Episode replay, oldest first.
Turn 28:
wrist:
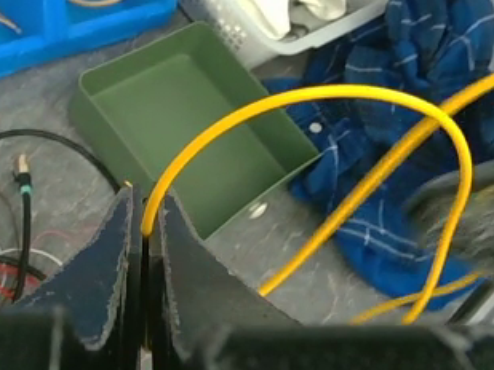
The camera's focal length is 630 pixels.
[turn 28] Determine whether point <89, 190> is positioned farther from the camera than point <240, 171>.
No

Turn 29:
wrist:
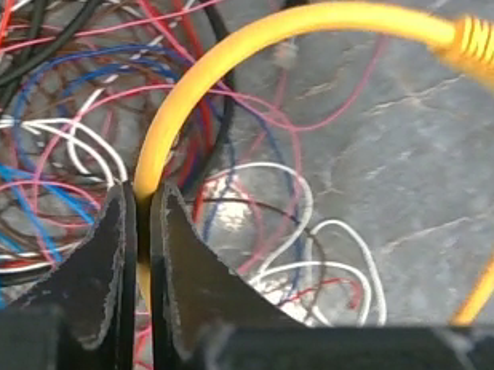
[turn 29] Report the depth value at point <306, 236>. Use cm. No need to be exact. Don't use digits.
Thirty-four centimetres

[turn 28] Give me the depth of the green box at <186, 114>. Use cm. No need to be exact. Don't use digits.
Sixty-eight centimetres

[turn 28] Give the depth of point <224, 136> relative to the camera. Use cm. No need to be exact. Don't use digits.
Seventy centimetres

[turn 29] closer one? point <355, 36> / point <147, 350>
Point <147, 350>

